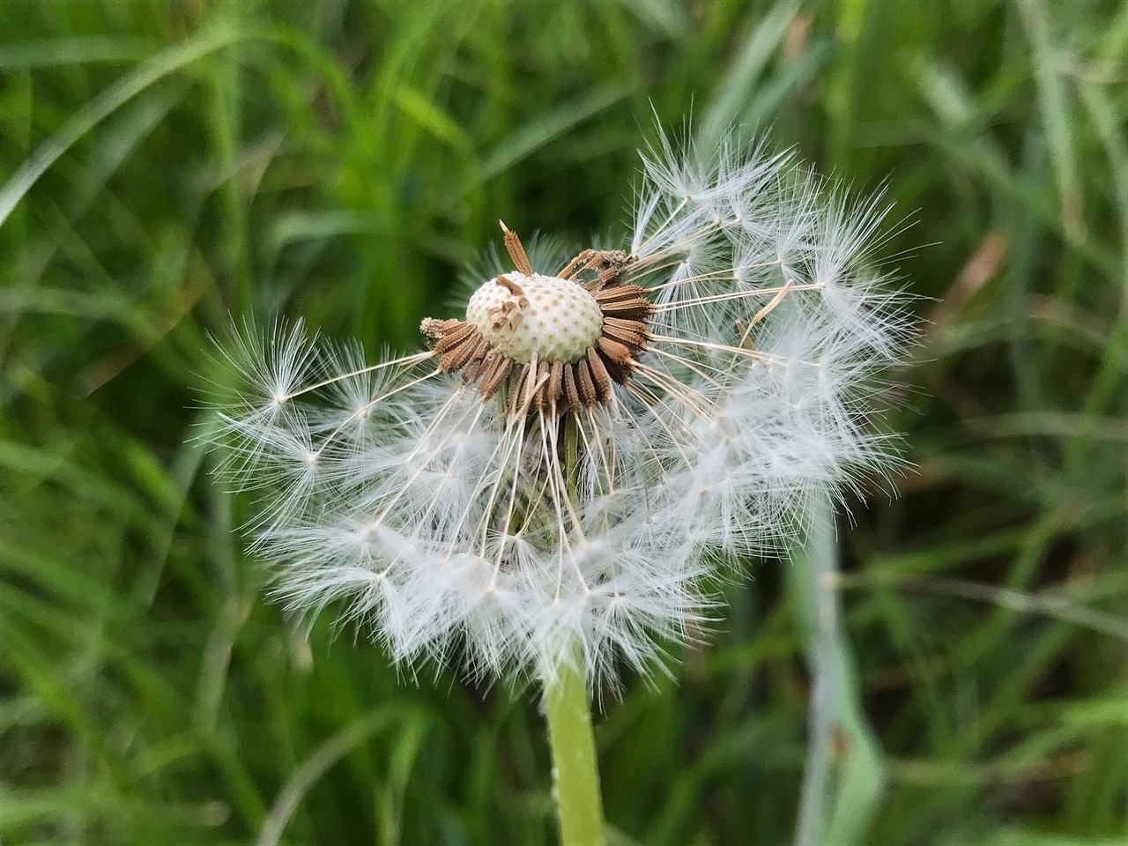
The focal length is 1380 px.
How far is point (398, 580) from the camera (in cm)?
9.6
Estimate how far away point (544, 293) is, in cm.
8.7
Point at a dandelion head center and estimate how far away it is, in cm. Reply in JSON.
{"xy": [548, 333], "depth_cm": 8.6}
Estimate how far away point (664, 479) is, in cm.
9.5
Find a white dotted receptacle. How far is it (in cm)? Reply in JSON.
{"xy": [537, 317], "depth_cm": 8.7}
